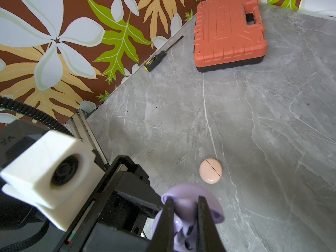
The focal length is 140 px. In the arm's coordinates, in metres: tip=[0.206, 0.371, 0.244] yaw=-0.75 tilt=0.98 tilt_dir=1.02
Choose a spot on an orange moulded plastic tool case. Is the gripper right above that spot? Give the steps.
Orange moulded plastic tool case: at (227, 32)
Where the gripper would land: (182, 206)
Gap right in the image ≈ 0.085 m
Gap up in the image ≈ 0.410 m
Image right, in the arm's axes = (cos(yaw), sin(yaw)) = (cos(-0.75), sin(-0.75)) = (0.732, -0.682)
Image up, in the arm's axes = (-sin(yaw), cos(yaw)) = (0.682, 0.732)
Move = gap right × image right + gap up × image up = 0.085 × (0.732, -0.682) + 0.410 × (0.682, 0.732) = (0.342, 0.242) m
Goal = tip + move = (0.206, 0.371) + (0.342, 0.242) = (0.548, 0.613) m
Distance to move = √(0.342² + 0.242²) = 0.419 m
Lined up (within 0.02 m)? 0.419 ≥ 0.02, so no
